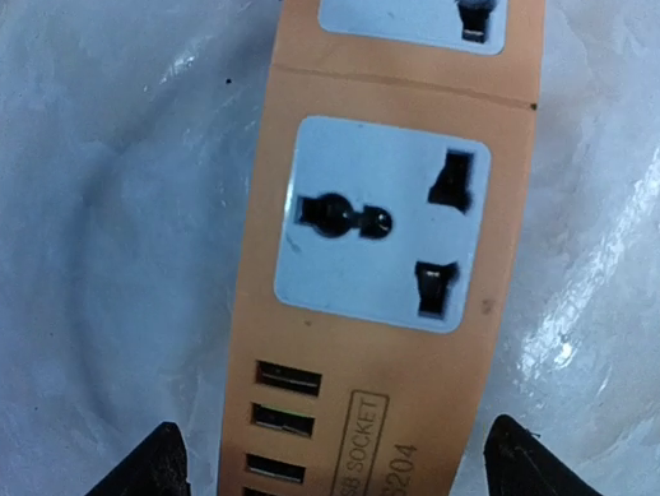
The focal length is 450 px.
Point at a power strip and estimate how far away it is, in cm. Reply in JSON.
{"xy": [394, 151], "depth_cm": 7.3}
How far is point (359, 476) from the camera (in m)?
0.08
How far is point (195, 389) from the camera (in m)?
0.12
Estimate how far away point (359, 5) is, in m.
0.07
